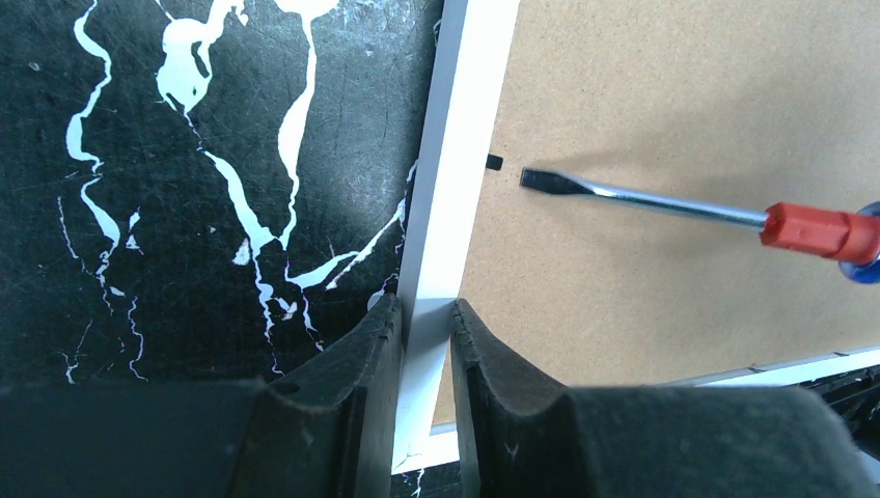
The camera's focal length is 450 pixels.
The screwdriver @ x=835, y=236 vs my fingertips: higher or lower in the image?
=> Higher
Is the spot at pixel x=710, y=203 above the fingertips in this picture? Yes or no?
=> Yes
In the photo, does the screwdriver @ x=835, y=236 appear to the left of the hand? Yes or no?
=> No
